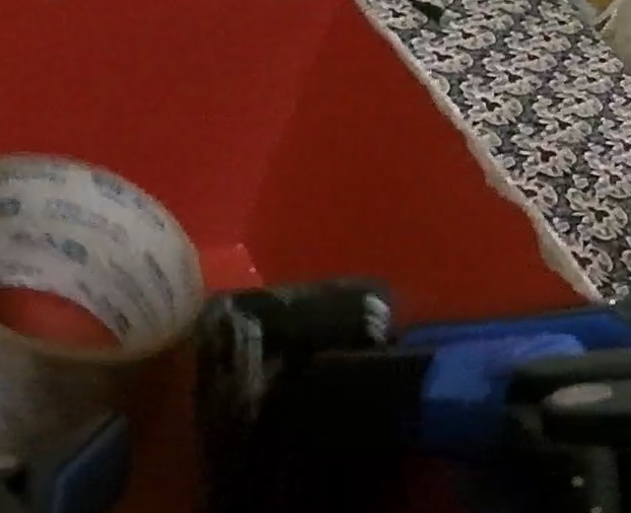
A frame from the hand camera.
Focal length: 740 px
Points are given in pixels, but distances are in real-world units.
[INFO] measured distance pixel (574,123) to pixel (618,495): 17.2 in.
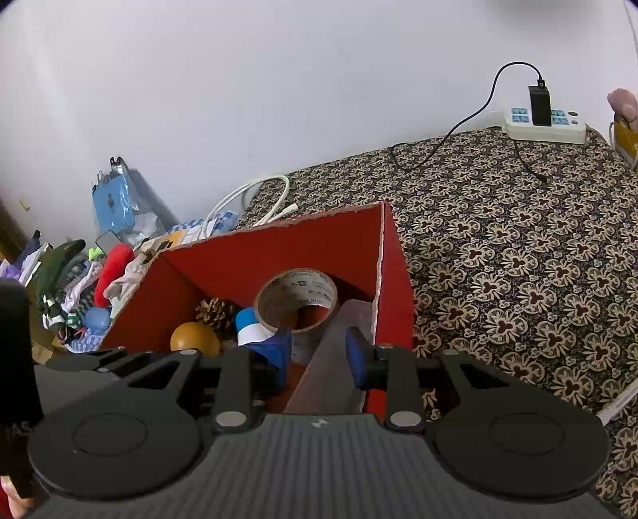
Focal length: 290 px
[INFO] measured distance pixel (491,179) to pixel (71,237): 65.7 in.
